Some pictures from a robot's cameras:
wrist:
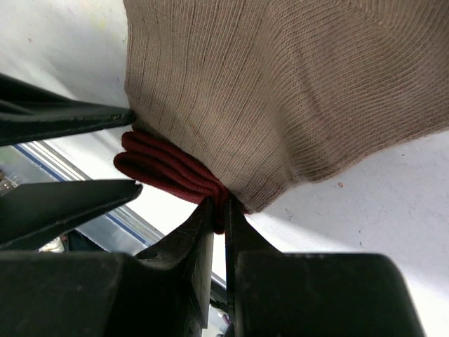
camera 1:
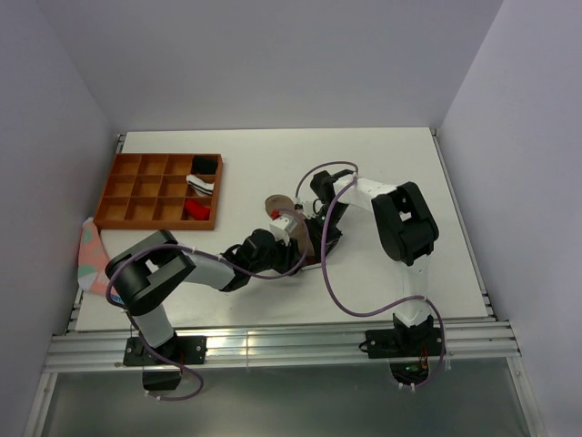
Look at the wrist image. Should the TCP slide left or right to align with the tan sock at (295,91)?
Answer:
right
